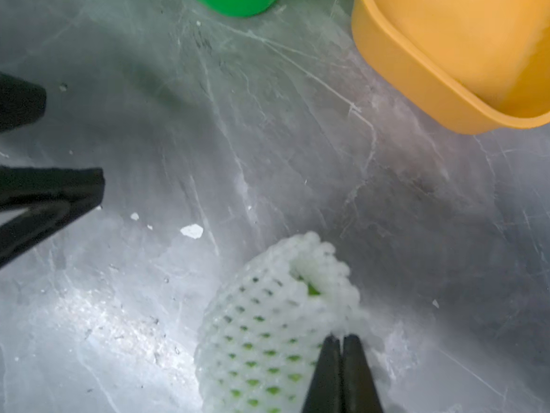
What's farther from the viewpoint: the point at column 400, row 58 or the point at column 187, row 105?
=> the point at column 187, row 105
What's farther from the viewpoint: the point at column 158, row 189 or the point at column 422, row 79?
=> the point at column 158, row 189
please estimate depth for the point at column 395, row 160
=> 22.7 cm
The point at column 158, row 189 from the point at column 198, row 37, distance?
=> 10.4 cm
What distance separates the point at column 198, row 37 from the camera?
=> 23.0 cm
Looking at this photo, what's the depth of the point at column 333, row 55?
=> 23.0 cm
